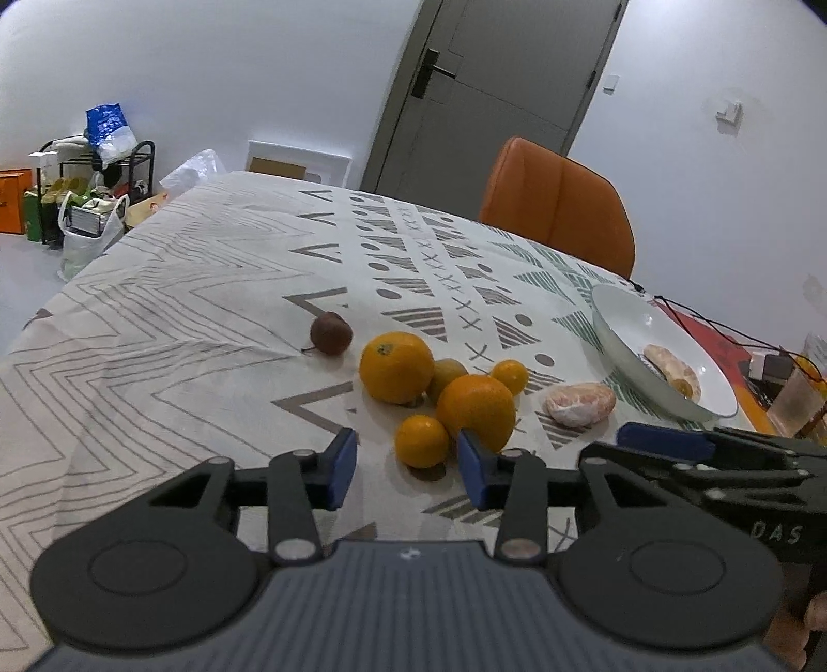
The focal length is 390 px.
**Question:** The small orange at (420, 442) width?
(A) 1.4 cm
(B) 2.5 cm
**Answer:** (B)

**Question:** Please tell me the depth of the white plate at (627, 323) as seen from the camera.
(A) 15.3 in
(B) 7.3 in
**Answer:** (A)

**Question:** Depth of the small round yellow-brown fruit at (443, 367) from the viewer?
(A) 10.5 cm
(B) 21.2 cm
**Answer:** (B)

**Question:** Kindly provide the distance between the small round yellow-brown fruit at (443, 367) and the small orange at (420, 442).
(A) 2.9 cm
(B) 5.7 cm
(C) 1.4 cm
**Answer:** (B)

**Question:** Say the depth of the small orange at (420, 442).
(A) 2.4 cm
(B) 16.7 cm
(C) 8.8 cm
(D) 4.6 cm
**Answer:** (B)

